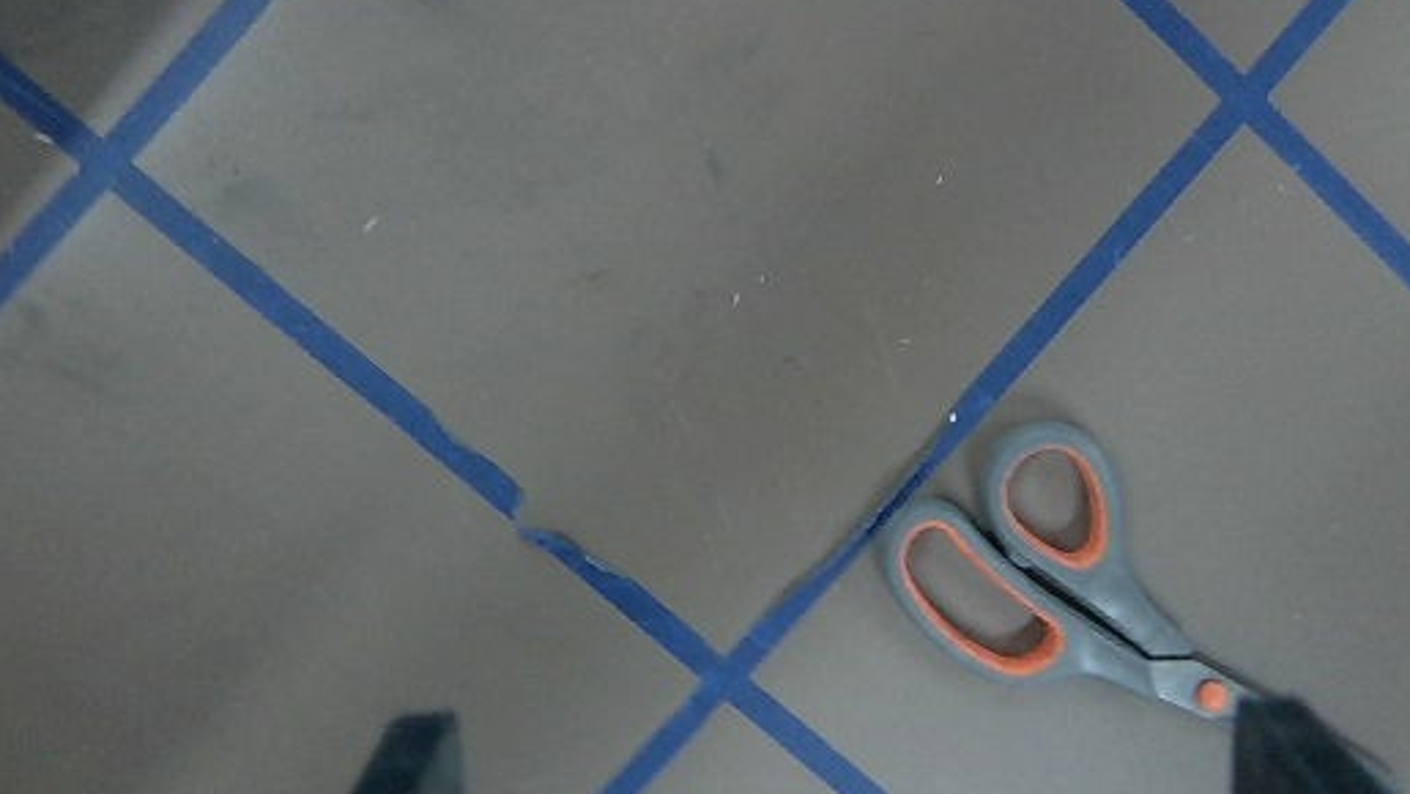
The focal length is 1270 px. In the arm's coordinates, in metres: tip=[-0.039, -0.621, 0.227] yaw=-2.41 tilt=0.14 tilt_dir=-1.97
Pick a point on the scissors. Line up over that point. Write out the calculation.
Scissors: pixel (1096, 622)
Where the gripper would land: (700, 432)
Gap right in the image ≈ 0.122 m
Gap up in the image ≈ -0.064 m
Image right, in the arm's axes = (cos(yaw), sin(yaw)) = (cos(-2.41), sin(-2.41)) = (-0.744, -0.668)
Image up, in the arm's axes = (-sin(yaw), cos(yaw)) = (0.668, -0.744)
Move = gap right × image right + gap up × image up = 0.122 × (-0.744, -0.668) + (-0.064) × (0.668, -0.744) = (-0.134, -0.034) m
Target = tip + move = (-0.039, -0.621) + (-0.134, -0.034) = (-0.173, -0.655) m
Length of the move = √((-0.134)² + (-0.034)²) = 0.138 m
Lined up to begin with (within 0.02 m)? 0.138 ≥ 0.02, so no
